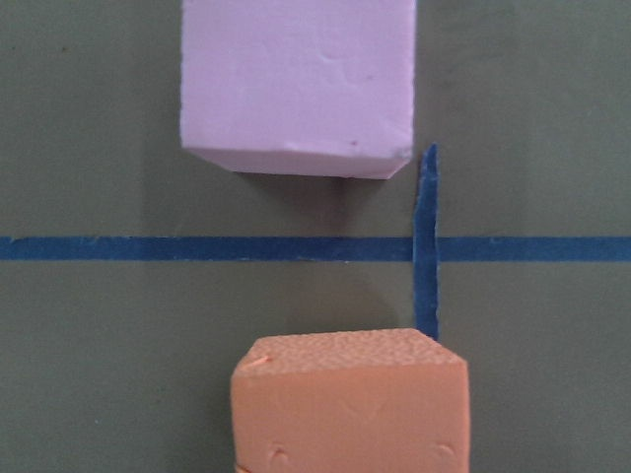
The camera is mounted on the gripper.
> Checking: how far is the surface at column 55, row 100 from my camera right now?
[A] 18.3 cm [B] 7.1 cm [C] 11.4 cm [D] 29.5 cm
[A]
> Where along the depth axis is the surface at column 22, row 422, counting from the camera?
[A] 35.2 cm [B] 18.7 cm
[B]
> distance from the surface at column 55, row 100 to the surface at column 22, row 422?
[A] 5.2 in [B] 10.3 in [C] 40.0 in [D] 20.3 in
[A]
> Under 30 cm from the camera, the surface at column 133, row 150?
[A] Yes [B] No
[A]
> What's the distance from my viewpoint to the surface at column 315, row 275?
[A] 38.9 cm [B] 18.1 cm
[B]
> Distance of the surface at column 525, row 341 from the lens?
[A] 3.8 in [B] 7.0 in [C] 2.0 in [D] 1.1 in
[B]
